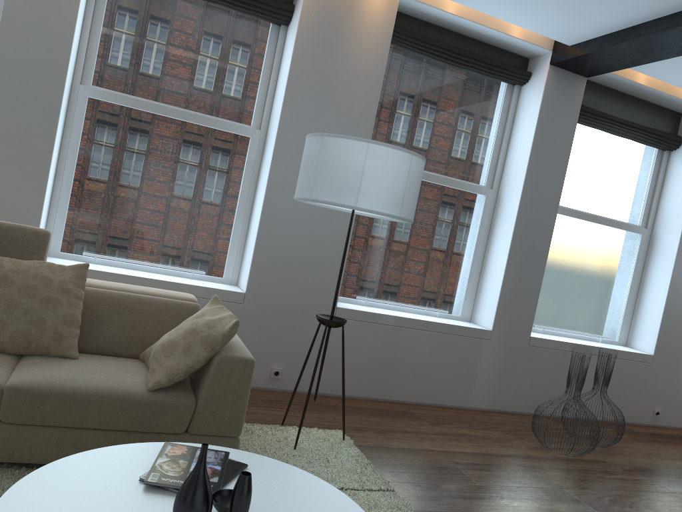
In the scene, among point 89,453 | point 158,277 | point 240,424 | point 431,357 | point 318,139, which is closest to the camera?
point 89,453

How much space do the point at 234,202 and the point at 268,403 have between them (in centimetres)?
147

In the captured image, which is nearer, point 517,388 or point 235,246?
point 235,246

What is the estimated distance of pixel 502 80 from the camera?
16.4 feet

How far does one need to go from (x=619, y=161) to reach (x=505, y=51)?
164 cm

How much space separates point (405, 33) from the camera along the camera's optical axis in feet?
14.9

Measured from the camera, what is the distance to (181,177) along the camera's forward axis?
4.23m

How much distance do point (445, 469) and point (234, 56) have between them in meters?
3.15

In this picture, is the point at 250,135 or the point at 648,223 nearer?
the point at 250,135

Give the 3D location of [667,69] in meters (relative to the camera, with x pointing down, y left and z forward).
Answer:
(-1.47, -2.58, 4.67)

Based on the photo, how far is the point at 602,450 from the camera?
4.48 meters

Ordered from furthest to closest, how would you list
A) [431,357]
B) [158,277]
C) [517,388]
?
[517,388], [431,357], [158,277]

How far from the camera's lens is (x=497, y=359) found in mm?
4944

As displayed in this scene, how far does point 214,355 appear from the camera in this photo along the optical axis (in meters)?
2.68

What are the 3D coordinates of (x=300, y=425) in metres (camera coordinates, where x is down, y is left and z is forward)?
(0.93, 0.22, 3.25)

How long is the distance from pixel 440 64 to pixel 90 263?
313 centimetres

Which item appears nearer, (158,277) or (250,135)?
(158,277)

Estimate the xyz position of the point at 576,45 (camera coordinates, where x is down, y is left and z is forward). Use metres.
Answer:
(-1.62, -1.81, 4.53)

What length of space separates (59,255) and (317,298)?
5.89 feet

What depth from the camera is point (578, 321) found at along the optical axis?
18.4 ft

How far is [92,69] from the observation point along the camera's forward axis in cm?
399

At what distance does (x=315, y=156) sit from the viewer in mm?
3156

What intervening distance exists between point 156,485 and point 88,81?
3160mm
